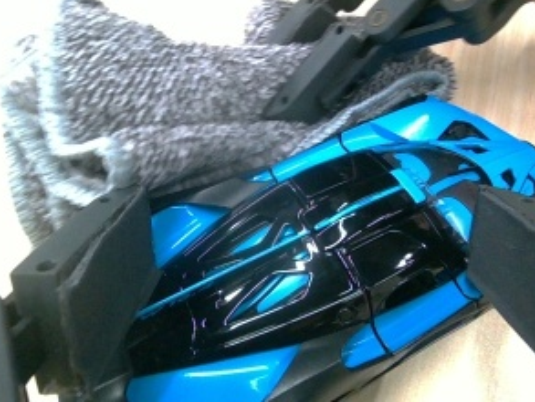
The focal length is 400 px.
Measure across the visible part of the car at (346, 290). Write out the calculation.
Physical size ~ 6.2 cm
Edge pixels: (295, 155), (379, 376)
Apparent size = sqrt((379 - 295)**2 + (376 - 155)**2) = 236 px
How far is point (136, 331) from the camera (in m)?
0.080
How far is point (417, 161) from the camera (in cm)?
11.6
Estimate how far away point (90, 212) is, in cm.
7.3
